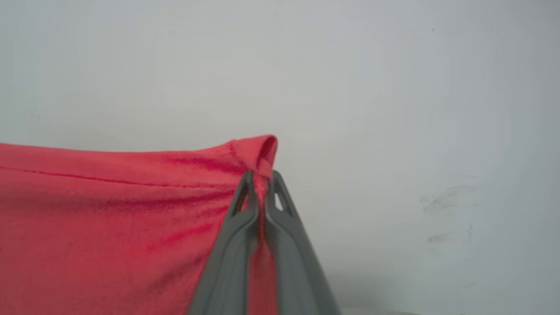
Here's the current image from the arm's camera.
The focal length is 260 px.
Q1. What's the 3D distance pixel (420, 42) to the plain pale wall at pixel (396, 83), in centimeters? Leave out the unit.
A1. 6.0

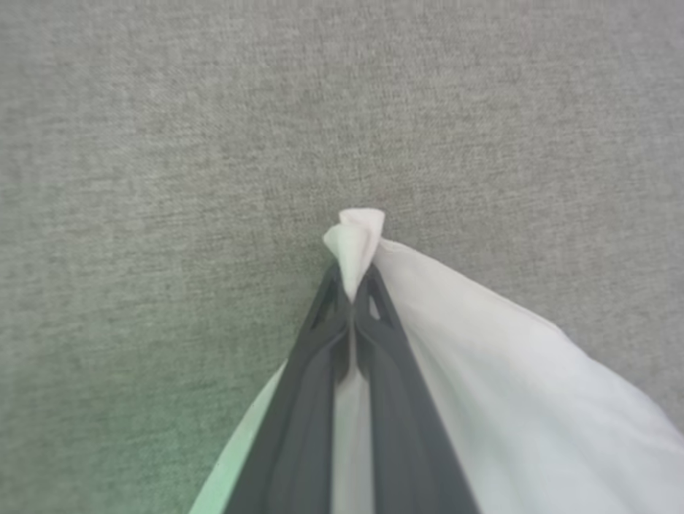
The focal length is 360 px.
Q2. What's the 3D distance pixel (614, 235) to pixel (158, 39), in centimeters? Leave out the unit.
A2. 13.2

